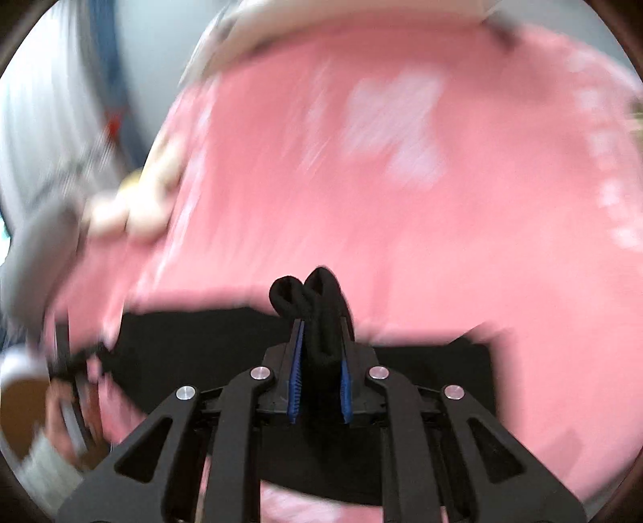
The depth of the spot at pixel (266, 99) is 21 in.
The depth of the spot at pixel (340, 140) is 20 in.
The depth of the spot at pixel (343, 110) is 19 in.
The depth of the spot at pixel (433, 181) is 17 in.
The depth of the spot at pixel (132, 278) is 22 in.
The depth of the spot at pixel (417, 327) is 11 in.
